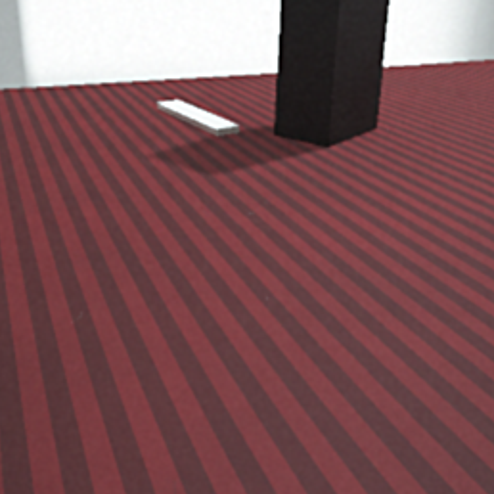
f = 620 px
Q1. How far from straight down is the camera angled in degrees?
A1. 64°

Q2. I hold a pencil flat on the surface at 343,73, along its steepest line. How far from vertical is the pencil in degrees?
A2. 0°

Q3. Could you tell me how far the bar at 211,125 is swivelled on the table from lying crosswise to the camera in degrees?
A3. 57°

